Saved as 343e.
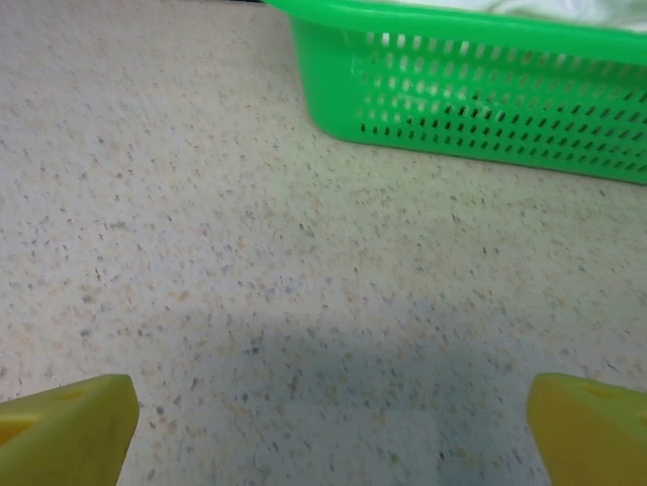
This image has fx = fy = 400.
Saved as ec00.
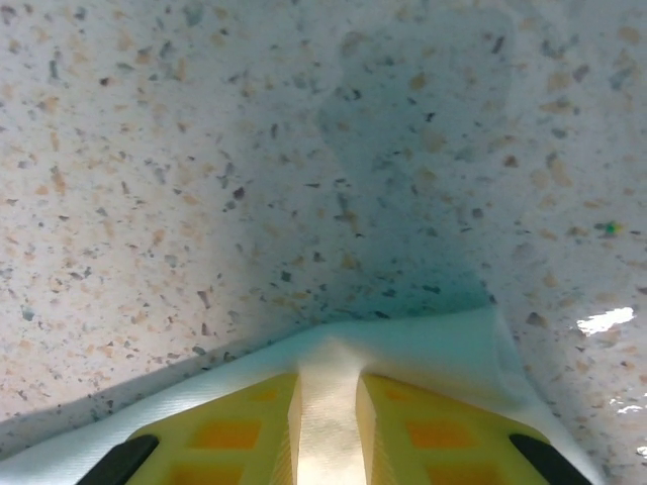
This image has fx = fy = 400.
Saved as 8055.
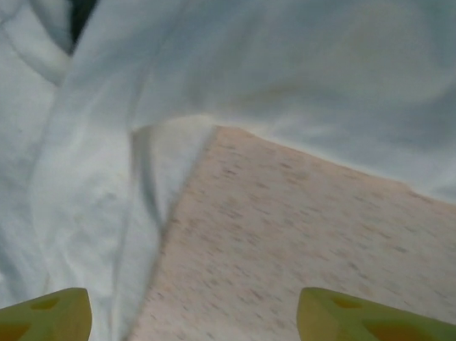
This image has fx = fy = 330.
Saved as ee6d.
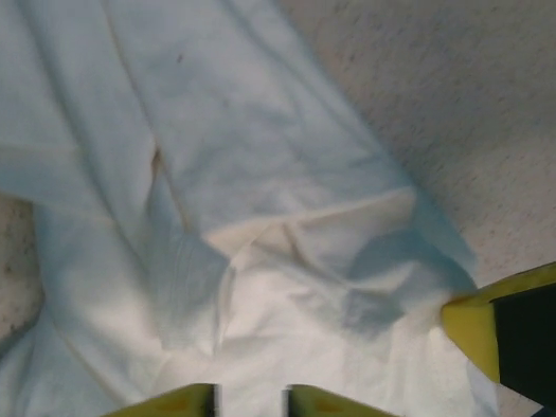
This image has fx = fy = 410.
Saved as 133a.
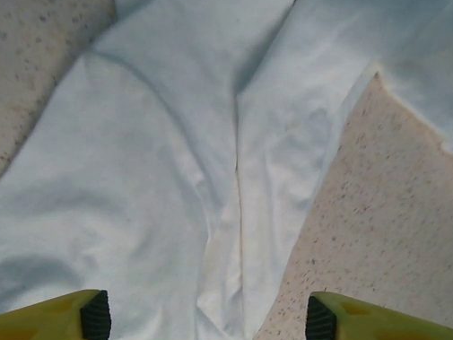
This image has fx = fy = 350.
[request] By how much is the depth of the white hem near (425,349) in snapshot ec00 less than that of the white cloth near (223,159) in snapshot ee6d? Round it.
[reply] 10 cm.
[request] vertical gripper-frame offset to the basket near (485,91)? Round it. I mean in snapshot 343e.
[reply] Up by 5 cm.
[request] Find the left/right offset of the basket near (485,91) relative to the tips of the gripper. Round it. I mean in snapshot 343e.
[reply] Right by 8 cm.
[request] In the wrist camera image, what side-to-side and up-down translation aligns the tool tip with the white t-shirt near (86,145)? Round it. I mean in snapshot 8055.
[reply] Left by 6 cm / up by 0 cm.
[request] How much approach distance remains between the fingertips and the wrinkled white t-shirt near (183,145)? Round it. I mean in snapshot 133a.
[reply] 13 cm.
